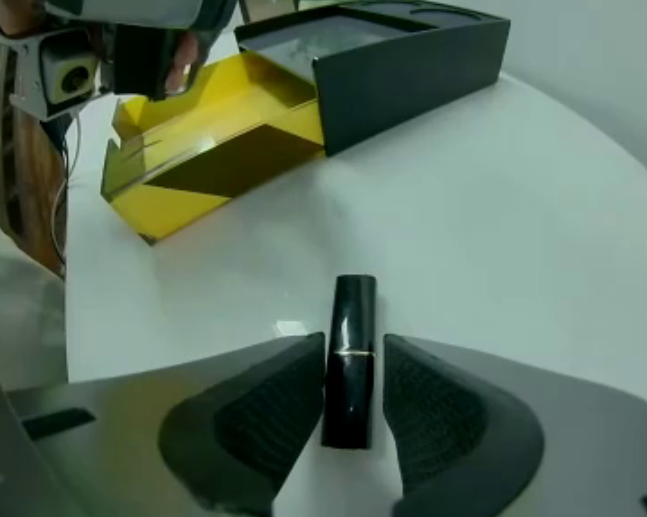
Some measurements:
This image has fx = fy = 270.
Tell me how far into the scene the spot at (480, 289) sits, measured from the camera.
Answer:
Looks like 13.6 cm.
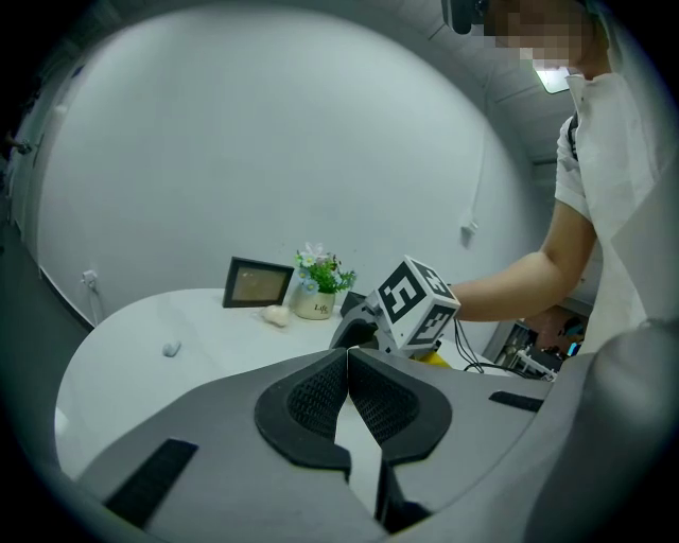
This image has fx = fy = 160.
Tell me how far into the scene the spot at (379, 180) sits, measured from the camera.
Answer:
Looks like 54.4 cm.
